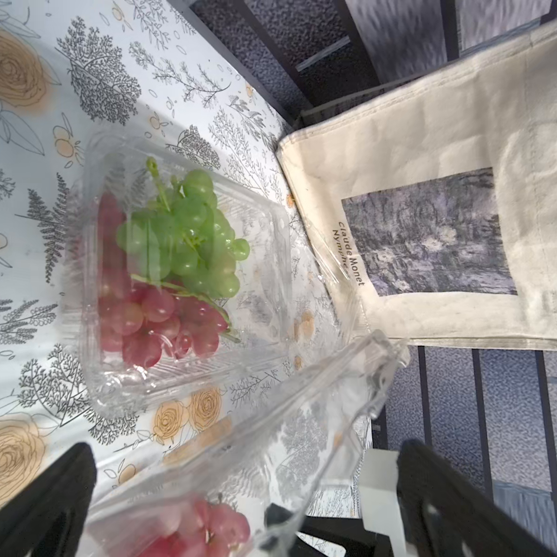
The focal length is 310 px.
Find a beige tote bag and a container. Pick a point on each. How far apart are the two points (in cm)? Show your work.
Beige tote bag: at (431, 182), depth ≈ 33.8 cm
Container: at (252, 351), depth ≈ 33.2 cm
Gap across the image ≈ 25.7 cm
Depth gap = 33.8 − 33.2 = 0.6 cm
Distance = √(gap across the image² + depth gap²) = √(25.7² + 0.6²) = 25.7 cm
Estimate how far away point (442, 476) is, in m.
0.076
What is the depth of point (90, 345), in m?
0.195
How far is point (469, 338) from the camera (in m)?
0.447
